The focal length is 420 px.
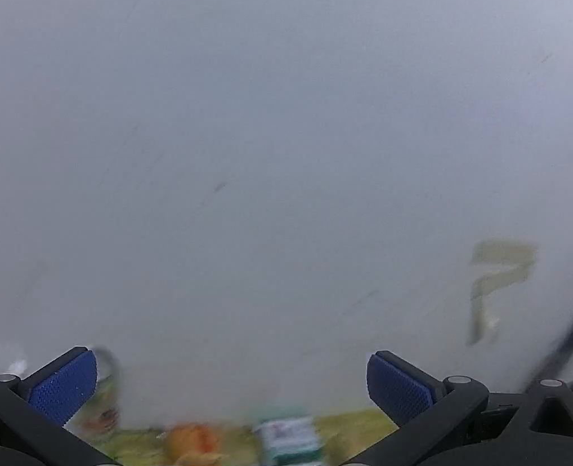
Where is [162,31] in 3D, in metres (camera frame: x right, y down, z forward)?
(-0.092, -0.159, 0.294)

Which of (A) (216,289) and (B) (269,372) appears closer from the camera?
(A) (216,289)

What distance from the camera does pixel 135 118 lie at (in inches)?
12.32

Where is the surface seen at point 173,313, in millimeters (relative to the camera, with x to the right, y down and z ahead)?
(-111, 79, 404)

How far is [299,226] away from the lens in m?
0.409

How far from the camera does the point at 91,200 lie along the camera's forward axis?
0.327m

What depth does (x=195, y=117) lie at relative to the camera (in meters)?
0.330

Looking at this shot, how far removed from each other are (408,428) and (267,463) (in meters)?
0.501

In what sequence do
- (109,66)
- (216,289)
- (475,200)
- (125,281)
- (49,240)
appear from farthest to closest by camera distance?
(475,200) → (216,289) → (125,281) → (49,240) → (109,66)

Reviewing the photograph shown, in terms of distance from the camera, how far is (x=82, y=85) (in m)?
0.287

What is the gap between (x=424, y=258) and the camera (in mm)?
492

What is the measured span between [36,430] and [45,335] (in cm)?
35.9

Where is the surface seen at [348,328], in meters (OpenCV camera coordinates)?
(0.076, 0.113, 0.498)

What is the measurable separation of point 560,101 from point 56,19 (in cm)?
59.0

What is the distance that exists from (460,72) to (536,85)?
0.142m

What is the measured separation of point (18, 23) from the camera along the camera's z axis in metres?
0.251

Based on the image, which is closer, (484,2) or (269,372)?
(484,2)

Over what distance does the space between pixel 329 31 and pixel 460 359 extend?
535 mm

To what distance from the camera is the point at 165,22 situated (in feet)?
0.959

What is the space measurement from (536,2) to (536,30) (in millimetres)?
36

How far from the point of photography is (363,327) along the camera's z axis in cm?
50.6

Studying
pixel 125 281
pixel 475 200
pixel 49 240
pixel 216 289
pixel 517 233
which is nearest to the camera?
pixel 49 240

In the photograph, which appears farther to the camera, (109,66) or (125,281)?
(125,281)
